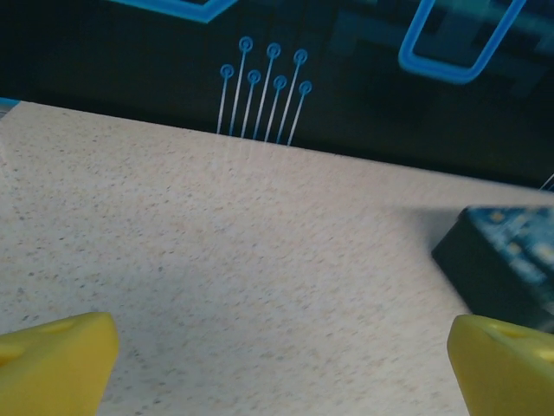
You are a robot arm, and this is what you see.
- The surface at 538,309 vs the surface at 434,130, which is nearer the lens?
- The surface at 538,309 is nearer the lens.
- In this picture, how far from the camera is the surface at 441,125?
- That's 54.1 cm.
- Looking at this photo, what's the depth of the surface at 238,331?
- Roughly 27.7 cm from the viewpoint.
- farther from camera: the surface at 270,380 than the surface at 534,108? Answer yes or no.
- No.
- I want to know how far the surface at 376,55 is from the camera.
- 46.0 cm, roughly.
